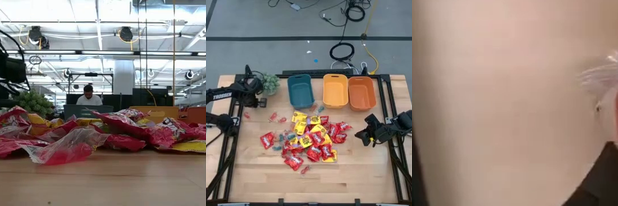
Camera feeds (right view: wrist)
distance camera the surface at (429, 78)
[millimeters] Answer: The camera is 110 millimeters from the surface at (429, 78).
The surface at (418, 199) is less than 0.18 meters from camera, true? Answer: yes
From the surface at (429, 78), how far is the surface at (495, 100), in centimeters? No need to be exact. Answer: I get 2 centimeters.
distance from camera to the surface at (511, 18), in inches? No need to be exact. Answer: Estimated at 4 inches.
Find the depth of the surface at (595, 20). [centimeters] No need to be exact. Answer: 9 centimeters or so.
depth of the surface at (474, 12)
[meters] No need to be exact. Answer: Estimated at 0.10 meters.
